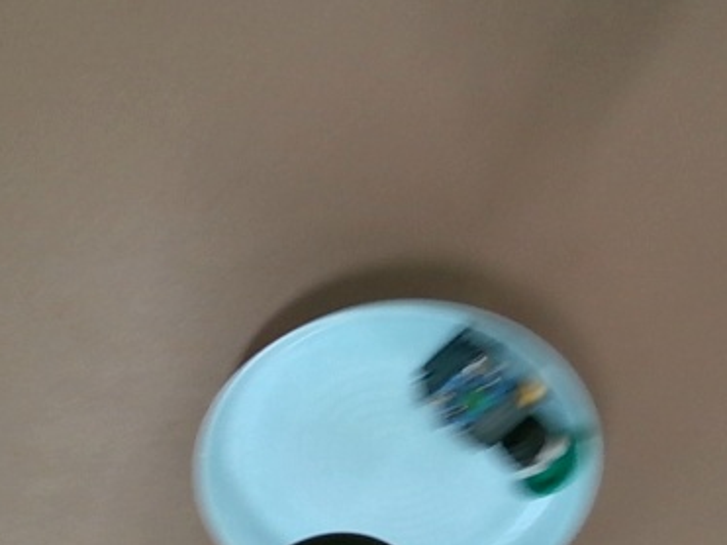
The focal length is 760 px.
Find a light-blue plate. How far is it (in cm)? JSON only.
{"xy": [322, 440], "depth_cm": 36.8}
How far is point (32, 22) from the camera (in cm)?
27.4
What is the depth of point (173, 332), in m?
0.337
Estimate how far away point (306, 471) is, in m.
0.376
